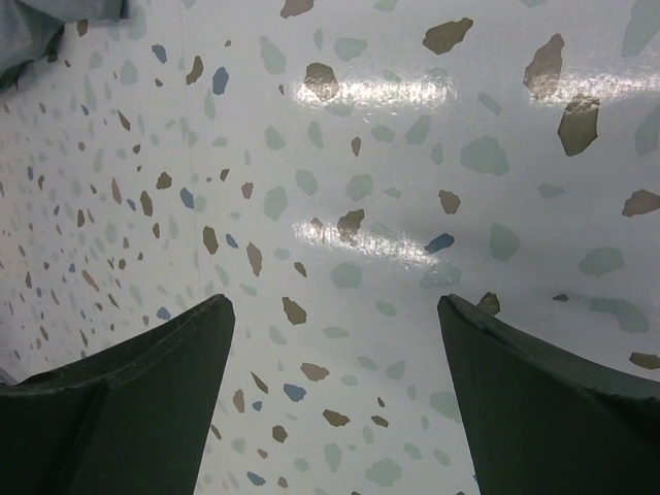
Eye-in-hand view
[request] Depth ordering question: the point at (310, 368) in front of the point at (337, 151) relative to the camera?
A. Yes
B. No
[reply] B
[request] Depth ordering question: the point at (492, 188) in front of the point at (335, 62) relative to the camera?
A. No
B. Yes
[reply] B
[request] Depth ordering question: the point at (606, 96) in front of the point at (542, 469) relative to the camera?
A. Yes
B. No
[reply] B
